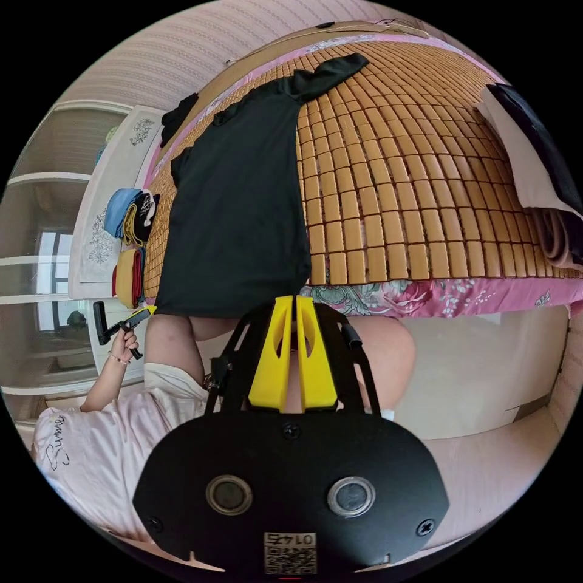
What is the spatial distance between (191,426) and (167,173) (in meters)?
1.019

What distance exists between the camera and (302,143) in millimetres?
197

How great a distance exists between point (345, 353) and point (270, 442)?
50 mm

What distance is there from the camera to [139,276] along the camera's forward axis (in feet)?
2.153

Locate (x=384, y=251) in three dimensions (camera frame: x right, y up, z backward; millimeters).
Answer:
(94, 46, -156)

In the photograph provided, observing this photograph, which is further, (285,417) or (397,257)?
(397,257)

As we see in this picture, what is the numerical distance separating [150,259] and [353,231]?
0.832 metres

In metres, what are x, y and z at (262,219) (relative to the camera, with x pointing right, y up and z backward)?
(-0.040, 0.104, -0.214)

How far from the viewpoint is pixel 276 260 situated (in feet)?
0.705

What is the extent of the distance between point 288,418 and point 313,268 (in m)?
0.169

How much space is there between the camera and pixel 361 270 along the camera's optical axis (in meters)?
0.169

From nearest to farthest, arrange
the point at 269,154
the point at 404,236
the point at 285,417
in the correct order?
the point at 285,417, the point at 404,236, the point at 269,154

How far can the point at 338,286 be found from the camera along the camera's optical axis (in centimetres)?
19.0

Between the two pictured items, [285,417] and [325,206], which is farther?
[325,206]

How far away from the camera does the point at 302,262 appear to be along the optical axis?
0.202m

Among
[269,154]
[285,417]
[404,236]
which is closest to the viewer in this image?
[285,417]

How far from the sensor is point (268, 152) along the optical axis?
0.204 m

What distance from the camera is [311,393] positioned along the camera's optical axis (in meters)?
0.061

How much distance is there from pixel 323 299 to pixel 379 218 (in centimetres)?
11.1

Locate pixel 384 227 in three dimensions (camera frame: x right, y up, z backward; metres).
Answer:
(0.096, 0.072, -0.154)

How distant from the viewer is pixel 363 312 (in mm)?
190

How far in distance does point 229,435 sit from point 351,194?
22.2 centimetres
